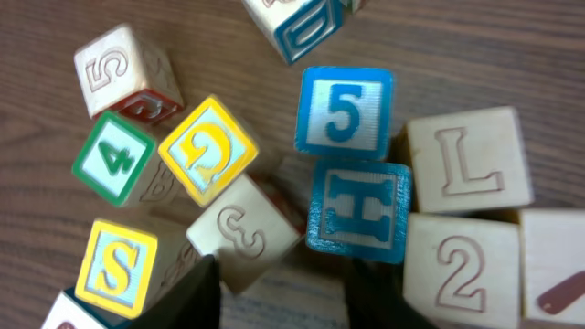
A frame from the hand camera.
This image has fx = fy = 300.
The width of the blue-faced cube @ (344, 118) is 28 mm.
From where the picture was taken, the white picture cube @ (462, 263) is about 85 mm away.
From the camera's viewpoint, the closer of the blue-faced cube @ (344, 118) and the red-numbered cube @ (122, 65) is the blue-faced cube.
